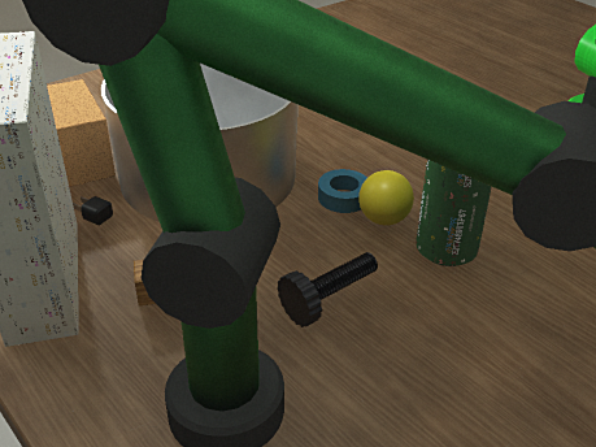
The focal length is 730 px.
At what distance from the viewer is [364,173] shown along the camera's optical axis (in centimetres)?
83.9

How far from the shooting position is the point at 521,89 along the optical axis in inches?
40.03

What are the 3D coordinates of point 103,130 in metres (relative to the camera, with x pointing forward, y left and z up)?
(0.790, 0.206, 0.099)

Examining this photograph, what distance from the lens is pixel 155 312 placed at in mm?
656

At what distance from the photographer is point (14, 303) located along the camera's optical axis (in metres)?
0.598

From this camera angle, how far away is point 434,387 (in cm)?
58.8

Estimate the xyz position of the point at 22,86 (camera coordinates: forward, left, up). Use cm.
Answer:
(55.0, 20.1, 10.1)

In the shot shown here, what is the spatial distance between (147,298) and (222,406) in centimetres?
16.8

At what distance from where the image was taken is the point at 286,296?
64.0 centimetres

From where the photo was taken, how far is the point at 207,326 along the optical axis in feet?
1.508

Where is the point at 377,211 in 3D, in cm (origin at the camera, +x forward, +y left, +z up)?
(72.9, -8.0, 1.2)

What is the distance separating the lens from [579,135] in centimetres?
43.1

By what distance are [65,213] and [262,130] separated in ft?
0.644

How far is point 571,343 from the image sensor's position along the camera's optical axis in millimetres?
627
